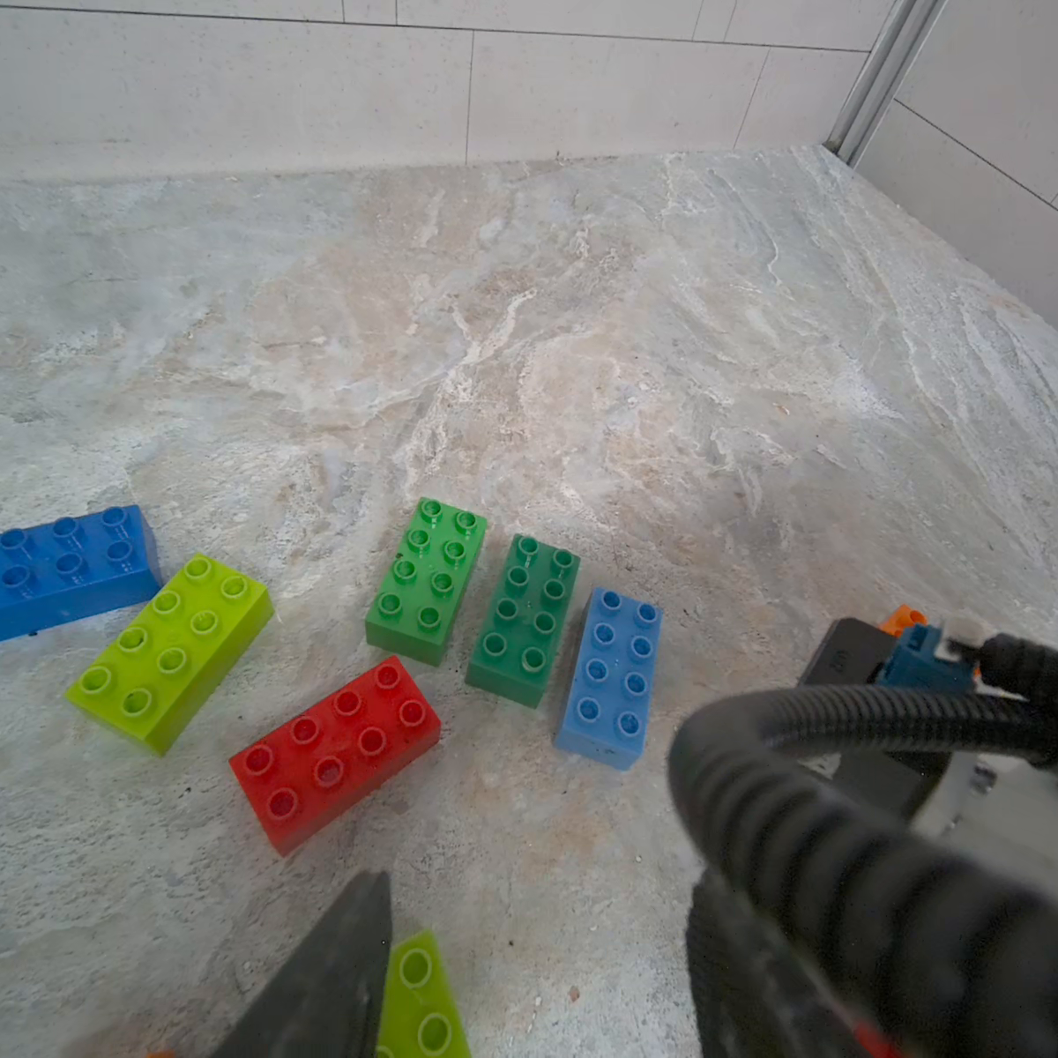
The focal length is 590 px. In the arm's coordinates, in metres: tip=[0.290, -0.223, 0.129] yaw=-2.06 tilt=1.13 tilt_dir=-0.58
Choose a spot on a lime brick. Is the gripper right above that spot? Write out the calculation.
Lime brick: pixel (420, 1000)
Going straight down, the gripper lands at: (472, 959)
Error right in the picture ≈ -0.015 m
Error up in the picture ≈ -0.010 m
Picture right, in the arm's axes = (cos(yaw), sin(yaw)) = (cos(-2.06), sin(-2.06)) = (-0.470, -0.883)
Picture up, in the arm's axes = (-sin(yaw), cos(yaw)) = (0.883, -0.470)
Move = error right × picture right + error up × picture up = -0.015 × (-0.470, -0.883) + (-0.010) × (0.883, -0.470) = (-0.002, 0.018) m
Goal = tip + move = (0.290, -0.223) + (-0.002, 0.018) = (0.288, -0.205) m
Length of the move = √((-0.002)² + 0.018²) = 0.018 m
Lined up (within 0.02 m)? 0.018 < 0.02, so yes
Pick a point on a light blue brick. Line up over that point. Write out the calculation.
Light blue brick: pixel (609, 677)
Going straight down, the gripper lands at: (472, 959)
Error right in the picture ≈ 0.046 m
Error up in the picture ≈ 0.086 m
Picture right, in the arm's axes = (cos(yaw), sin(yaw)) = (cos(-2.06), sin(-2.06)) = (-0.470, -0.883)
Picture up, in the arm's axes = (-sin(yaw), cos(yaw)) = (0.883, -0.470)
Move = error right × picture right + error up × picture up = 0.046 × (-0.470, -0.883) + 0.086 × (0.883, -0.470) = (0.054, -0.081) m
Goal = tip + move = (0.290, -0.223) + (0.054, -0.081) = (0.344, -0.304) m
Length of the move = √(0.054² + (-0.081)²) = 0.097 m
Already lined up (within 0.02 m)? 0.097 ≥ 0.02, so no
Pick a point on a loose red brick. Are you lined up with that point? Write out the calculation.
Loose red brick: pixel (332, 751)
Going straight down, the gripper lands at: (472, 959)
Error right in the picture ≈ -0.052 m
Error up in the picture ≈ 0.053 m
Picture right, in the arm's axes = (cos(yaw), sin(yaw)) = (cos(-2.06), sin(-2.06)) = (-0.470, -0.883)
Picture up, in the arm's axes = (-sin(yaw), cos(yaw)) = (0.883, -0.470)
Move = error right × picture right + error up × picture up = -0.052 × (-0.470, -0.883) + 0.053 × (0.883, -0.470) = (0.071, 0.021) m
Goal = tip + move = (0.290, -0.223) + (0.071, 0.021) = (0.361, -0.202) m
Length of the move = √(0.071² + 0.021²) = 0.074 m
Lined up (within 0.02 m)? 0.074 ≥ 0.02, so no
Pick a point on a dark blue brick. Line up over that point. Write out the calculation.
Dark blue brick: pixel (41, 572)
Going straight down, the gripper lands at: (472, 959)
Error right in the picture ≈ -0.163 m
Error up in the picture ≈ 0.106 m
Picture right, in the arm's axes = (cos(yaw), sin(yaw)) = (cos(-2.06), sin(-2.06)) = (-0.470, -0.883)
Picture up, in the arm's axes = (-sin(yaw), cos(yaw)) = (0.883, -0.470)
Move = error right × picture right + error up × picture up = -0.163 × (-0.470, -0.883) + 0.106 × (0.883, -0.470) = (0.170, 0.094) m
Goal = tip + move = (0.290, -0.223) + (0.170, 0.094) = (0.460, -0.129) m
Length of the move = √(0.170² + 0.094²) = 0.194 m
Already lined up (within 0.02 m)? 0.194 ≥ 0.02, so no
